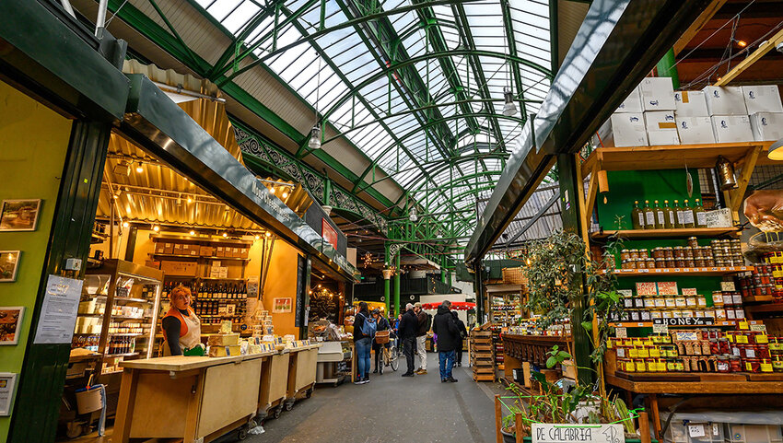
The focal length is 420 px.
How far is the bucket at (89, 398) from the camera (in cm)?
444.3
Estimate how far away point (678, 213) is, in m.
4.984
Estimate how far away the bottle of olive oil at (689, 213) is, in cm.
497.7
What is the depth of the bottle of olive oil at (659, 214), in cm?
499.2
